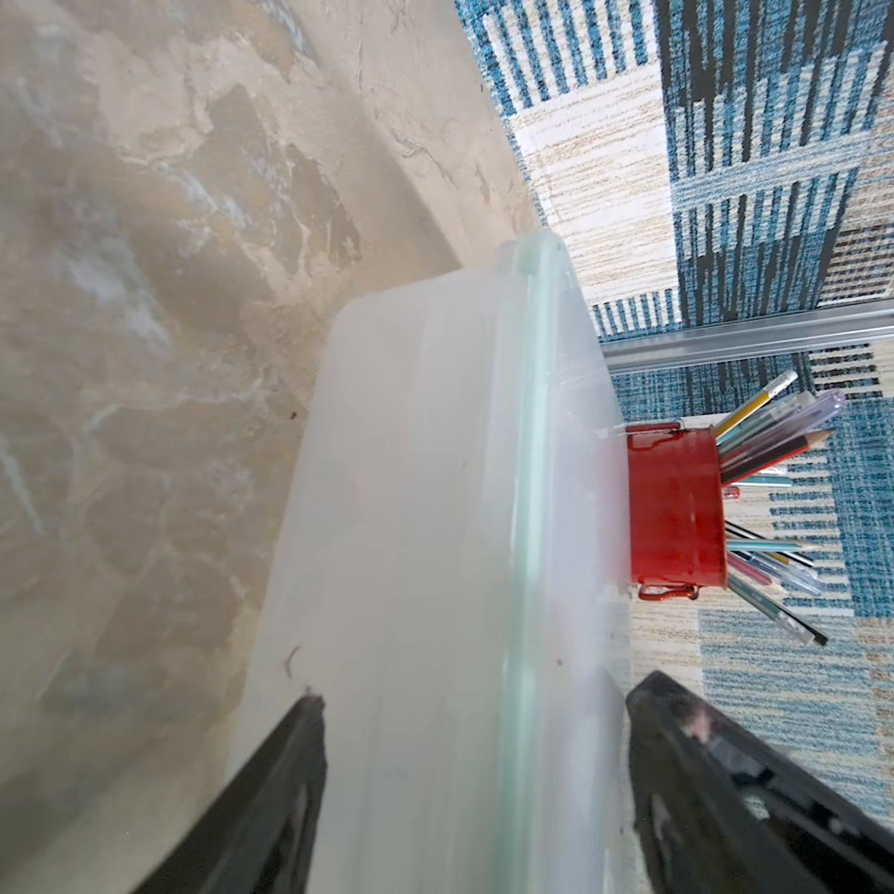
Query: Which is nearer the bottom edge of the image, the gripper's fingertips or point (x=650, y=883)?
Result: point (x=650, y=883)
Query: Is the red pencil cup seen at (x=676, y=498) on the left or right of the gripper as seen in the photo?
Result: right
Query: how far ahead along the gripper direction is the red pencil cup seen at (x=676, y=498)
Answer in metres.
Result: 0.174
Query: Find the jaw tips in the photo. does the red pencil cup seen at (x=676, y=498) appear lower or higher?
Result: higher
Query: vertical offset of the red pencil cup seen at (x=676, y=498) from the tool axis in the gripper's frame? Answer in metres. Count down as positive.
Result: 0.069
